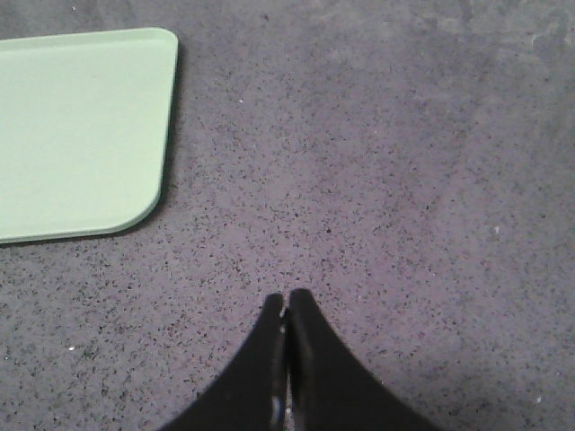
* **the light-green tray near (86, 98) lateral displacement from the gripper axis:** left: 0.19m
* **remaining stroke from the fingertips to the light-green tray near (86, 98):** 0.32m
